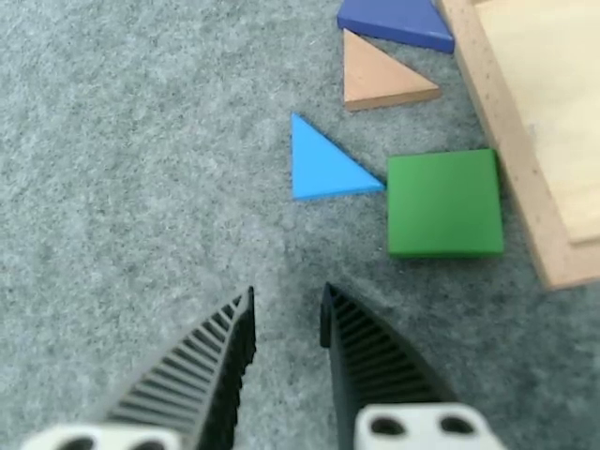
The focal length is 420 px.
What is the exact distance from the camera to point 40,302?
165mm

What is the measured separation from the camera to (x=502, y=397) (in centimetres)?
11.7

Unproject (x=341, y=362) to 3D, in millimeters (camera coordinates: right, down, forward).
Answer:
(10, 31, 95)

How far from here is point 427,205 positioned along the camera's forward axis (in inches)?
5.08

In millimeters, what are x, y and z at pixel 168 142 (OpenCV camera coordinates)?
(-51, -33, 167)

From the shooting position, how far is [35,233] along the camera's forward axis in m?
0.174

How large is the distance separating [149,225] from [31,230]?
55 millimetres

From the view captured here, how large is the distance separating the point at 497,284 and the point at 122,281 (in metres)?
0.128

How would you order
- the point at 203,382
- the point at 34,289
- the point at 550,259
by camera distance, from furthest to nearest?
1. the point at 34,289
2. the point at 550,259
3. the point at 203,382

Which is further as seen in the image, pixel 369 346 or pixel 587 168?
pixel 587 168

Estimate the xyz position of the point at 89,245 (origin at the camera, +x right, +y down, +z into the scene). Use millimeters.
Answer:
(-81, 8, 165)

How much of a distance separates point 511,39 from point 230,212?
111 mm

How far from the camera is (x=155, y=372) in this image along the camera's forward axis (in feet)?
0.299

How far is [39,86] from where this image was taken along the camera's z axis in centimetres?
19.2

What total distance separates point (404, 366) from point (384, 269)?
0.045 m

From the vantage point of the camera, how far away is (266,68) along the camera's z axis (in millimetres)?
163

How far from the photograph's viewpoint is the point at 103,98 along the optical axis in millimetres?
181

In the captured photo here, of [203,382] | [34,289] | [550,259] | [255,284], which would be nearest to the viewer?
[203,382]

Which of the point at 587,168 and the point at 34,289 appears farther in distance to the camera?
the point at 34,289

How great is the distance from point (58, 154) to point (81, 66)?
42 millimetres

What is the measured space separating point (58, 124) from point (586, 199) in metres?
0.200

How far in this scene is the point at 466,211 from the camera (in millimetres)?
126

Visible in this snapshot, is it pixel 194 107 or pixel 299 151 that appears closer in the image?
pixel 299 151
